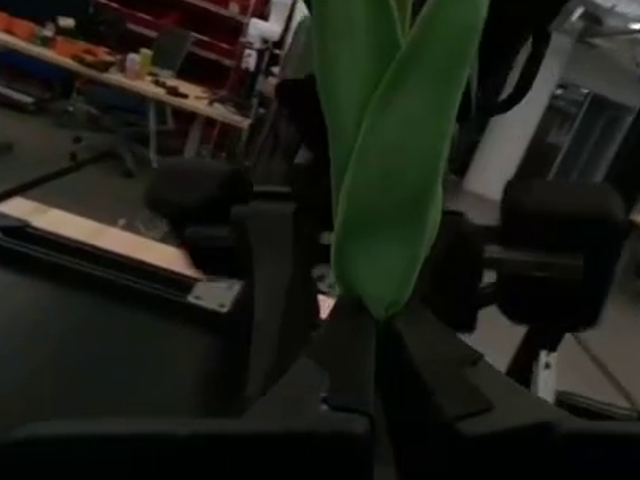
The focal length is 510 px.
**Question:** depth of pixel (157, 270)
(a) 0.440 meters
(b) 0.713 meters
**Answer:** (b) 0.713 meters

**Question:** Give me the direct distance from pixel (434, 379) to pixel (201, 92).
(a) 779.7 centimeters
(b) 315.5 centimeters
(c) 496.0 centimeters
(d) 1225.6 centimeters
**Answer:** (b) 315.5 centimeters

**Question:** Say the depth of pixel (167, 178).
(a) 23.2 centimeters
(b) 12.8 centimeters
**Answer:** (a) 23.2 centimeters

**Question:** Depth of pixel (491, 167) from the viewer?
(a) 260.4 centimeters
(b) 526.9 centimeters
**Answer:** (b) 526.9 centimeters

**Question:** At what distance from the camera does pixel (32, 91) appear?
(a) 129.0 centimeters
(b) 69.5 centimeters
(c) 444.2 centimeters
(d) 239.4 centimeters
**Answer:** (c) 444.2 centimeters

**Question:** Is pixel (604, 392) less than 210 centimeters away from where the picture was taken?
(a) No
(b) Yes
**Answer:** (a) No

